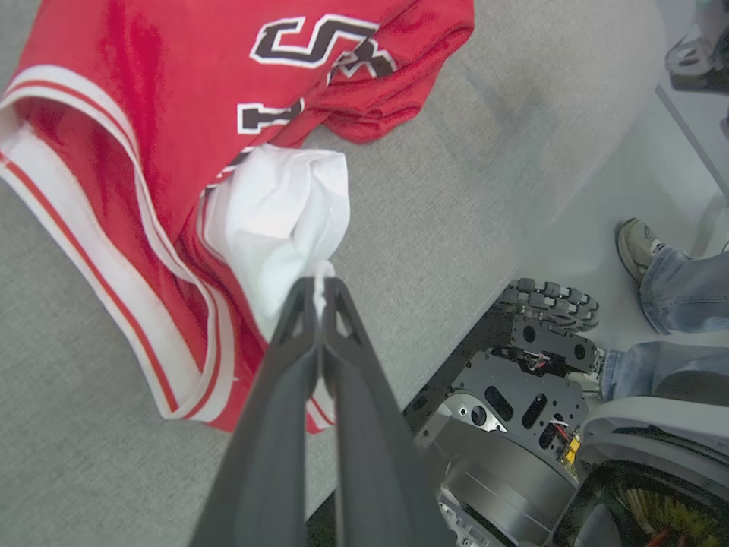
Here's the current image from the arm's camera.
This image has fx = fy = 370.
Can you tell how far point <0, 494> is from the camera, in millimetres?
162 mm
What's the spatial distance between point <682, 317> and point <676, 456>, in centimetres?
53.1 cm
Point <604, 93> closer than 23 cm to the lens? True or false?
False
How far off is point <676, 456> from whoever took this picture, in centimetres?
29.1 cm
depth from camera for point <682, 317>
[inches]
27.5 in
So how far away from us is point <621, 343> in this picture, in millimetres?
724 mm
